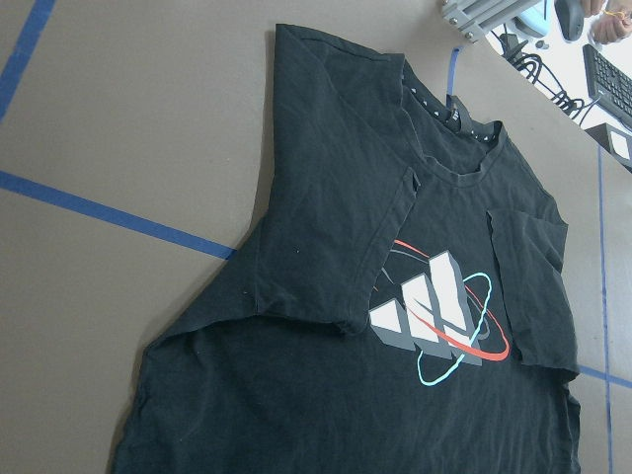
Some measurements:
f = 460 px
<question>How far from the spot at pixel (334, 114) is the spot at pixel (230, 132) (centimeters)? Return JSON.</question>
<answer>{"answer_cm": 11.4}</answer>
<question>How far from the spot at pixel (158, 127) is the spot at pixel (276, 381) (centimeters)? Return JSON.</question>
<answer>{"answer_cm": 20.7}</answer>
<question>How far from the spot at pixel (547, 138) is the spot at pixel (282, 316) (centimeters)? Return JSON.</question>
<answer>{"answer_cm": 54.9}</answer>
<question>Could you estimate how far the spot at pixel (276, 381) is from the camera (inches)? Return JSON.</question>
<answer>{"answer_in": 13.7}</answer>
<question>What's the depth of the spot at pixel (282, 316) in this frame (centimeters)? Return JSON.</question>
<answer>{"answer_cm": 35.2}</answer>
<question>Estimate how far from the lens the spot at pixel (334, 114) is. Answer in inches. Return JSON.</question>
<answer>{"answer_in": 17.1}</answer>
